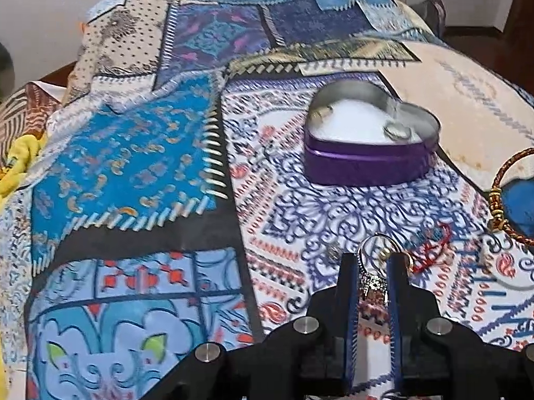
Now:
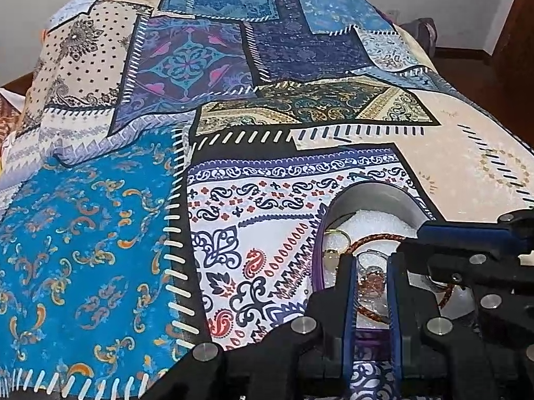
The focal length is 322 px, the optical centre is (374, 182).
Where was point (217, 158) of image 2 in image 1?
[244, 80]
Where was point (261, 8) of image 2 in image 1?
out of view
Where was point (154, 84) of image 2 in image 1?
[188, 54]
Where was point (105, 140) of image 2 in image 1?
[149, 94]
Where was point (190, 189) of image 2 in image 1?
[223, 97]
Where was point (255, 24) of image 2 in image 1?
[271, 6]
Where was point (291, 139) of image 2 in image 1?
[298, 69]
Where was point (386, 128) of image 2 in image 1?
[373, 62]
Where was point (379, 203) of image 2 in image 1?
[358, 93]
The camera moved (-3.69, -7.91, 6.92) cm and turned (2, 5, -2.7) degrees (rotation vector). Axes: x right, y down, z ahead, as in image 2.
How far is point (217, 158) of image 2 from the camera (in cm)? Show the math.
Same point in image 1: (244, 80)
Lens distortion: too large to triangulate
Estimated depth ≈ 20.5 cm
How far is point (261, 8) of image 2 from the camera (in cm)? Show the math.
Same point in image 1: out of view, so can't triangulate
Estimated depth ≈ 56.6 cm
